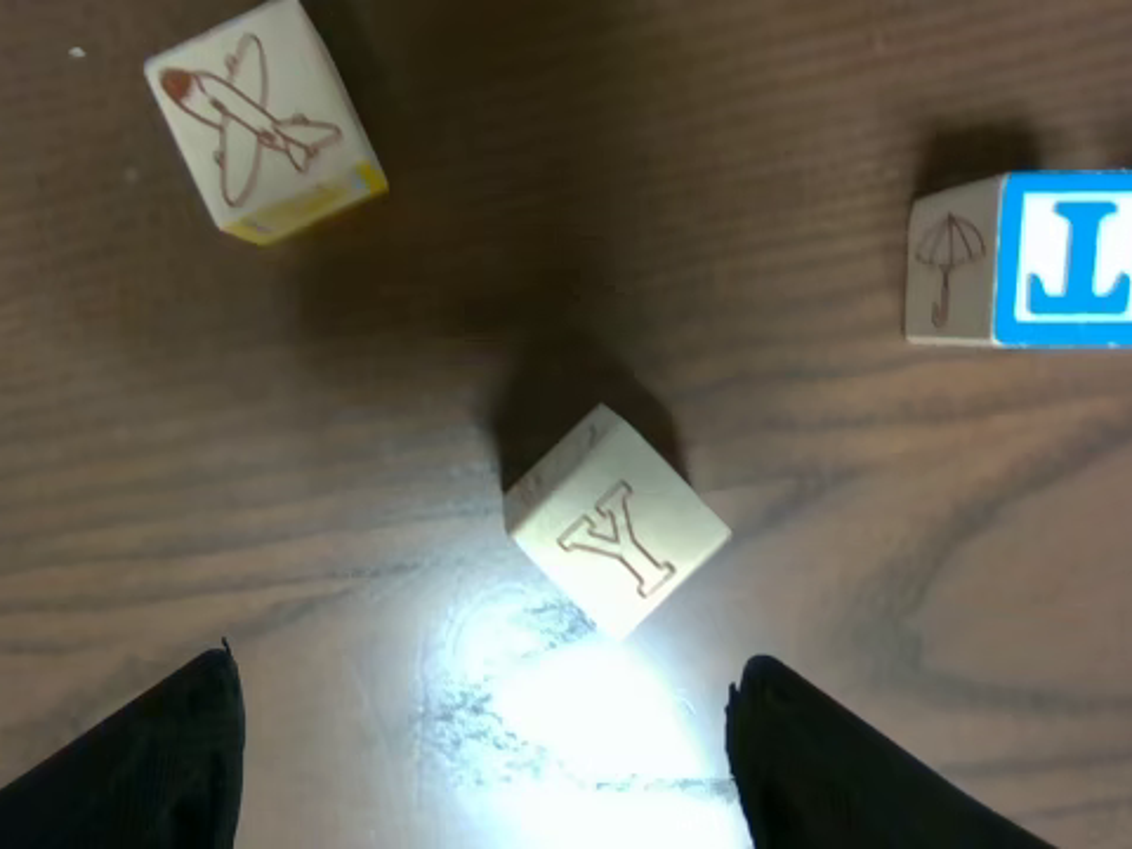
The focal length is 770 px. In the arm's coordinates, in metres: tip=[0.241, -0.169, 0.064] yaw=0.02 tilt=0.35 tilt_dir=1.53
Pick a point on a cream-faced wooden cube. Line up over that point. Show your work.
Cream-faced wooden cube: pixel (611, 522)
Going straight down, the gripper lands at: (477, 541)
Error right in the image ≈ 0.024 m
Error up in the image ≈ 0.012 m
Image right, in the arm's axes = (cos(yaw), sin(yaw)) = (cos(0.02), sin(0.02)) = (1.000, 0.020)
Image up, in the arm's axes = (-sin(yaw), cos(yaw)) = (-0.020, 1.000)
Move = error right × image right + error up × image up = 0.024 × (1.000, 0.020) + 0.012 × (-0.020, 1.000) = (0.024, 0.012) m
Target = tip + move = (0.241, -0.169) + (0.024, 0.012) = (0.265, -0.157) m
Distance to move = √(0.024² + 0.012²) = 0.027 m
Lined up before moving (within 0.02 m)? 0.027 ≥ 0.02, so no
